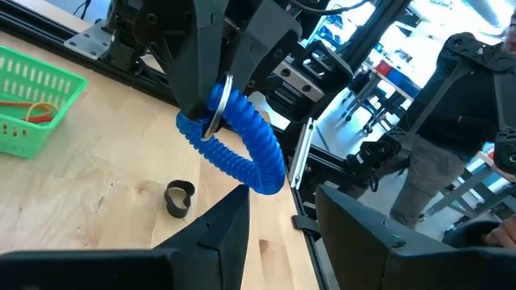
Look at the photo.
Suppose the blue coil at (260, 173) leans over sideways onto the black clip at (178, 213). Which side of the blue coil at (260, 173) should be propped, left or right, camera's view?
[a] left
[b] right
a
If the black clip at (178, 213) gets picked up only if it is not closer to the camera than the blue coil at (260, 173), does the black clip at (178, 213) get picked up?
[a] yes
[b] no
a
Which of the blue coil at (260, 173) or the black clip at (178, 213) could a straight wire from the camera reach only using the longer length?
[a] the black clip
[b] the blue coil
a
